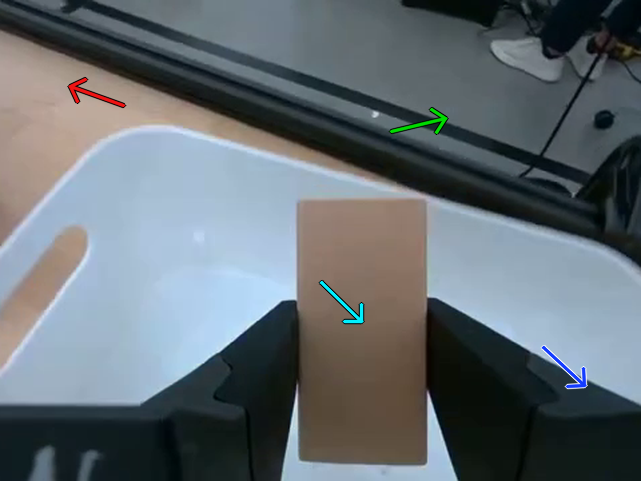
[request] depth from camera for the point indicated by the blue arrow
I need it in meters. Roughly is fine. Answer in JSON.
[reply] {"result_m": 0.06}
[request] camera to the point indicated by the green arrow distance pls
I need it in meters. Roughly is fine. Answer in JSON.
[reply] {"result_m": 1.54}
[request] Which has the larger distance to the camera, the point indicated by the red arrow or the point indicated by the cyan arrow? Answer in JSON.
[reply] {"result": "point indicated by the red arrow"}
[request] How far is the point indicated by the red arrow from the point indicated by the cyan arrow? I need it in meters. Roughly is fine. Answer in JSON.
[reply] {"result_m": 0.29}
